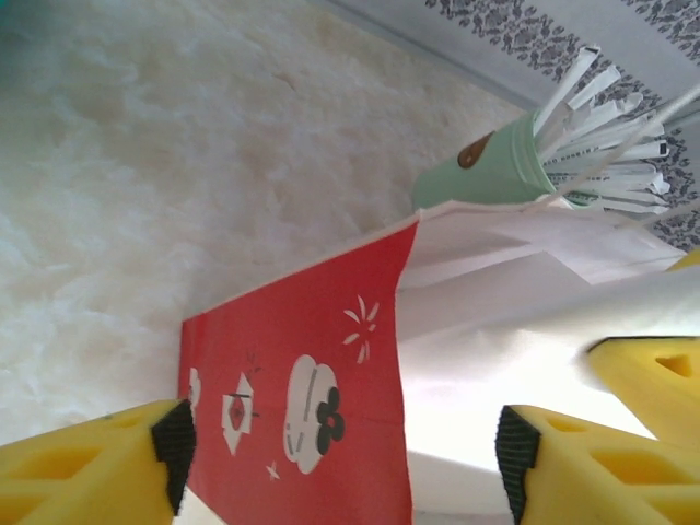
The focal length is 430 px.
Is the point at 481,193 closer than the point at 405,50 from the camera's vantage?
Yes

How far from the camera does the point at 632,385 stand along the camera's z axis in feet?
0.32

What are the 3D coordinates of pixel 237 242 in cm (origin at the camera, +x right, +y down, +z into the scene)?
(-9.0, -2.1, 37.1)

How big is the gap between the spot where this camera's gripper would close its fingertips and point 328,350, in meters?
0.05

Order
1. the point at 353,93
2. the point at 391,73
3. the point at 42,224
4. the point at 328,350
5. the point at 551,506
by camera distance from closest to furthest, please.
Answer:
the point at 551,506 < the point at 328,350 < the point at 42,224 < the point at 353,93 < the point at 391,73

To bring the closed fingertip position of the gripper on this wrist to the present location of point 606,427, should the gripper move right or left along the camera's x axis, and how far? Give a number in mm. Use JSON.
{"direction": "right", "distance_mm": 48}

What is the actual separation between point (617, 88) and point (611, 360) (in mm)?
764

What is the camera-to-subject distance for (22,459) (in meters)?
0.07

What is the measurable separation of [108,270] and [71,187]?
0.219ft

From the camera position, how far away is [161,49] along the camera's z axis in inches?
14.71

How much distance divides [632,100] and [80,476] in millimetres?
484

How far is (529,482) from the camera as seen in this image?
8.1cm

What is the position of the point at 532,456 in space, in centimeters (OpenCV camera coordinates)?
(3.5, 3.5, 7.9)

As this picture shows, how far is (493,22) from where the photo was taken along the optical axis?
1.839ft

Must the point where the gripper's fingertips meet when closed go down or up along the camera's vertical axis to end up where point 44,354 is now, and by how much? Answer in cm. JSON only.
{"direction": "down", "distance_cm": 2.4}

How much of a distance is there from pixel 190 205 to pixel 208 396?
0.17 metres

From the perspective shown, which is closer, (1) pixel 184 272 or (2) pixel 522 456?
(2) pixel 522 456

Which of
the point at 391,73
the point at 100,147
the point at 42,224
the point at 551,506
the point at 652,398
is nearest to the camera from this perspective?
the point at 551,506

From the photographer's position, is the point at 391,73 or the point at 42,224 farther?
the point at 391,73

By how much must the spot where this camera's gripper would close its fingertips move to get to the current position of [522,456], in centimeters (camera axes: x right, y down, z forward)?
(3.4, 0.3, -1.0)

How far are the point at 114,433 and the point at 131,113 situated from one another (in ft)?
1.12

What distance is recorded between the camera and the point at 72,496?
5.7 cm

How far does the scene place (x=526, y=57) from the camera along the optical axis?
621mm

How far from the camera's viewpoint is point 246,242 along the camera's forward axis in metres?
0.38

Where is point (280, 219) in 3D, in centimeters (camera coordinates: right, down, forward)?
(-5.7, -4.3, 39.8)

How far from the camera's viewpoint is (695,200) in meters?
0.69

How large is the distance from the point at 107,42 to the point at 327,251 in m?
0.26
